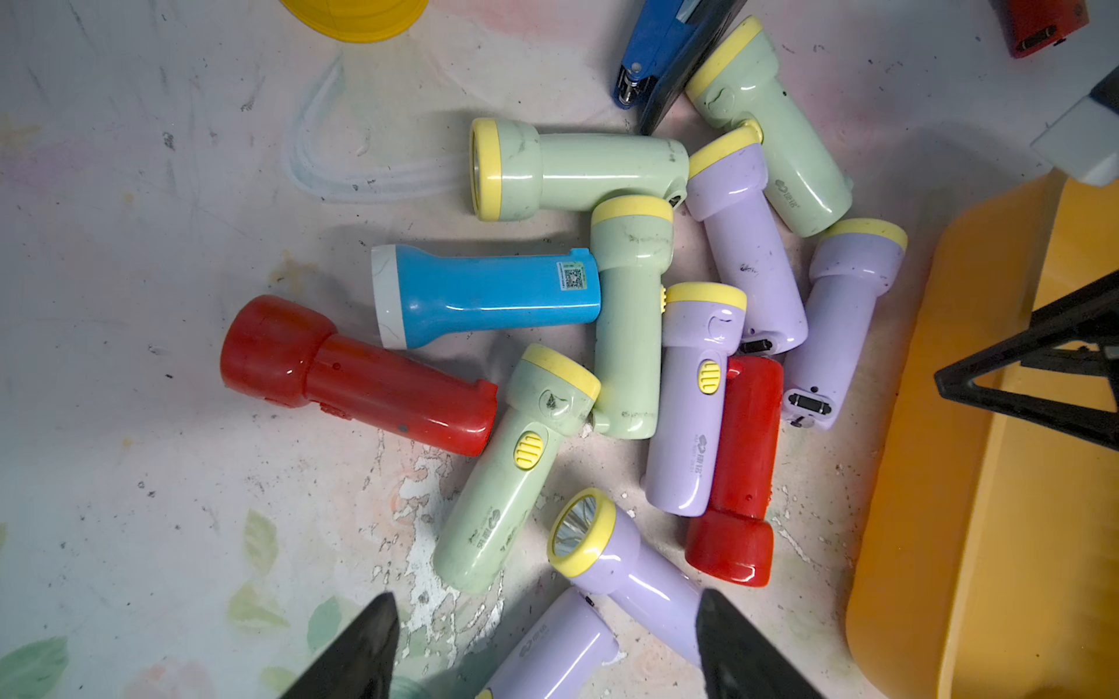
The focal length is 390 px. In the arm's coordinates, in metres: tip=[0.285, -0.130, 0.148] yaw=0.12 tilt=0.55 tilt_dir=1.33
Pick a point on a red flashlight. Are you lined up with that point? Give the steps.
Red flashlight: at (289, 362)
Spot straight below the gripper: (504, 490)
Gap right in the image ≈ -0.098 m
Gap up in the image ≈ 0.059 m
Image right, in the arm's axes = (cos(yaw), sin(yaw)) = (cos(0.12), sin(0.12)) = (0.993, 0.120)
Image up, in the arm's axes = (-sin(yaw), cos(yaw)) = (-0.120, 0.993)
Move = gap right · image right + gap up · image up = -0.098 · (0.993, 0.120) + 0.059 · (-0.120, 0.993) = (-0.104, 0.047) m
New position = tip + move = (0.285, -0.130) + (-0.104, 0.047) = (0.181, -0.083) m
Length of the move = √((-0.104)² + 0.047²) = 0.114 m
Lined up (within 0.02 m)? 0.114 ≥ 0.02, so no
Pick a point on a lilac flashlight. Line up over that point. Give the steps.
Lilac flashlight: at (860, 249)
Spot straight below the gripper: (504, 490)
Gap right in the image ≈ 0.213 m
Gap up in the image ≈ 0.125 m
Image right, in the arm's axes = (cos(yaw), sin(yaw)) = (cos(0.12), sin(0.12)) = (0.993, 0.120)
Image up, in the arm's axes = (-sin(yaw), cos(yaw)) = (-0.120, 0.993)
Move = gap right · image right + gap up · image up = 0.213 · (0.993, 0.120) + 0.125 · (-0.120, 0.993) = (0.197, 0.150) m
New position = tip + move = (0.285, -0.130) + (0.197, 0.150) = (0.482, 0.020) m
Length of the move = √(0.197² + 0.150²) = 0.248 m
Lined up to begin with (within 0.02 m)? 0.248 ≥ 0.02, so no
